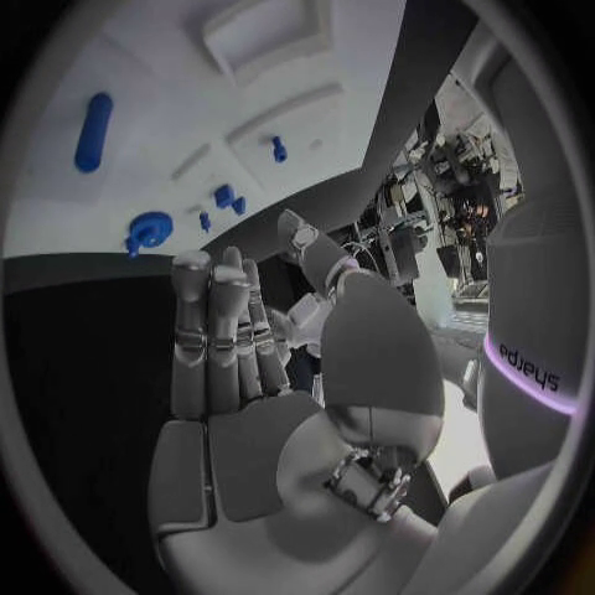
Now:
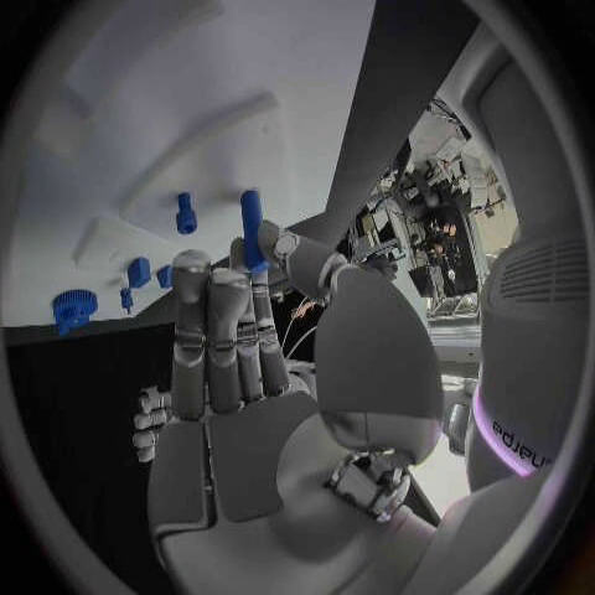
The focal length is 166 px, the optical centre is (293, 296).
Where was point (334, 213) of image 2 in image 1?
[368, 171]
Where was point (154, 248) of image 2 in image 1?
[241, 177]
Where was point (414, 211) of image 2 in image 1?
[444, 186]
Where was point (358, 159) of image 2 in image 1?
[388, 127]
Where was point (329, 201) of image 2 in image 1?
[365, 158]
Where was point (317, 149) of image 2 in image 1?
[361, 119]
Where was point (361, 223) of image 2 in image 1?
[389, 193]
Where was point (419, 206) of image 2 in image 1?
[449, 181]
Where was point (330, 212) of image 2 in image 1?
[365, 169]
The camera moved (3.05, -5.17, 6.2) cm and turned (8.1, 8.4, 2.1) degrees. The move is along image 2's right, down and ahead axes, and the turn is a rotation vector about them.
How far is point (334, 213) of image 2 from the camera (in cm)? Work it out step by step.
Match in image 1: (368, 171)
Lens distortion: too large to triangulate
Depth ≈ 24.9 cm
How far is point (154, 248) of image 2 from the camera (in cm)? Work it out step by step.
Match in image 1: (241, 177)
Lens distortion: too large to triangulate
Depth ≈ 11.9 cm
